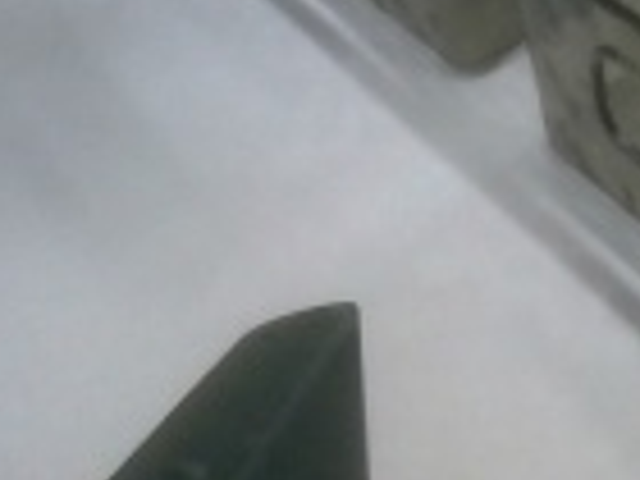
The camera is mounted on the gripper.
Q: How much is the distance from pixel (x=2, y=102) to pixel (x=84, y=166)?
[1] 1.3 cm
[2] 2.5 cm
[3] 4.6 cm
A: [3] 4.6 cm
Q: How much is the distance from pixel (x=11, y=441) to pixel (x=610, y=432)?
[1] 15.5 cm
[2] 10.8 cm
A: [1] 15.5 cm
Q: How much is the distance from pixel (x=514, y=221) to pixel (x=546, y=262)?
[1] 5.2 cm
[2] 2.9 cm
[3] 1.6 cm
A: [3] 1.6 cm
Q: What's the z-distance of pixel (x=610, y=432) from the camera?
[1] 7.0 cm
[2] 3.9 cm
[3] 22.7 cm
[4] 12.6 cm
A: [3] 22.7 cm
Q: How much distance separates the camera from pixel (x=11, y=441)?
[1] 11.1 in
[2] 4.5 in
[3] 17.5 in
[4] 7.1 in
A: [1] 11.1 in
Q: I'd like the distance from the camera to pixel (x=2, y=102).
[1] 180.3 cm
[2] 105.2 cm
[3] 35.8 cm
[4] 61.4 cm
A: [3] 35.8 cm
